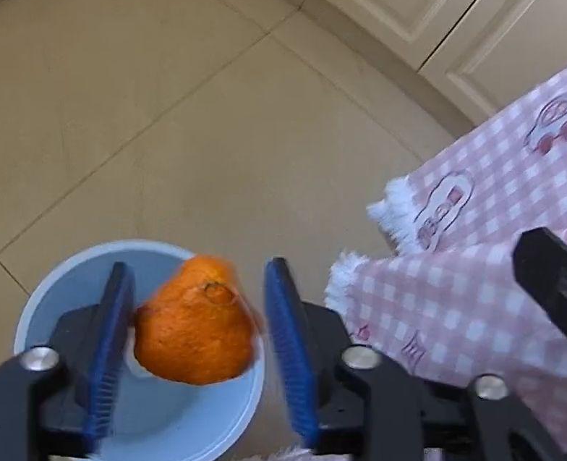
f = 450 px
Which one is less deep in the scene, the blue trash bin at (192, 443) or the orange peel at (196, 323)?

the orange peel

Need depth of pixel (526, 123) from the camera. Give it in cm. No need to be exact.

approximately 34 centimetres

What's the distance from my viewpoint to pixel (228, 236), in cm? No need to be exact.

approximately 79 centimetres

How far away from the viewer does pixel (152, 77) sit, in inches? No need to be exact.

approximately 33 inches

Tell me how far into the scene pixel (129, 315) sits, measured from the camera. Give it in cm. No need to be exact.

approximately 11 centimetres

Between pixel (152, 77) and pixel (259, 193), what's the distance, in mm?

approximately 325 millimetres

